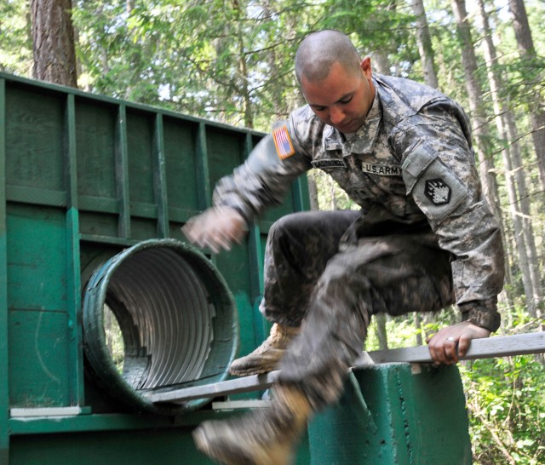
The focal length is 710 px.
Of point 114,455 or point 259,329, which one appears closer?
point 114,455

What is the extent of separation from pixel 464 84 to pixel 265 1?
6759 millimetres

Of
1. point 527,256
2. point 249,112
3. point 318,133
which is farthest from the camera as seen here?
point 527,256

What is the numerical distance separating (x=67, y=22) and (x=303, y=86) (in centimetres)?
548

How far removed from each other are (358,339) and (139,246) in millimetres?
2093

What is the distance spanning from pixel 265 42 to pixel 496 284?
942 centimetres

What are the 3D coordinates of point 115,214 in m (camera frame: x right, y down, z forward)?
(-1.03, -0.12, 4.64)

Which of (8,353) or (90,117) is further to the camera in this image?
(90,117)

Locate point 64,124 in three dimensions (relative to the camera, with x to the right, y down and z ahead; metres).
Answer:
(-1.33, -0.69, 4.53)

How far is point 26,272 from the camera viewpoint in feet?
13.4

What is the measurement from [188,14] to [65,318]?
6.10 m

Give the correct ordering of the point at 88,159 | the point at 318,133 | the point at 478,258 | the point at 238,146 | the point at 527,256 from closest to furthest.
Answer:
1. the point at 478,258
2. the point at 318,133
3. the point at 88,159
4. the point at 238,146
5. the point at 527,256

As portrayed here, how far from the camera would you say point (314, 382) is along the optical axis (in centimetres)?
236

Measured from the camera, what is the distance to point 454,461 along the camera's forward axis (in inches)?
110

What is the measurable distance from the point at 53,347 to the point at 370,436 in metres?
2.19

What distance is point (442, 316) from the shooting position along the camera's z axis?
478 inches

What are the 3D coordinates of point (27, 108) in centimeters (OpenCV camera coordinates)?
(-152, -77, 439)

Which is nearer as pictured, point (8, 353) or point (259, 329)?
point (8, 353)

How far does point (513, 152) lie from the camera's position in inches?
842

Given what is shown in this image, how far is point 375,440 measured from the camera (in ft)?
8.59

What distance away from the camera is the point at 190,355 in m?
4.91

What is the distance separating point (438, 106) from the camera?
108 inches

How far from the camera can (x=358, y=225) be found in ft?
10.2
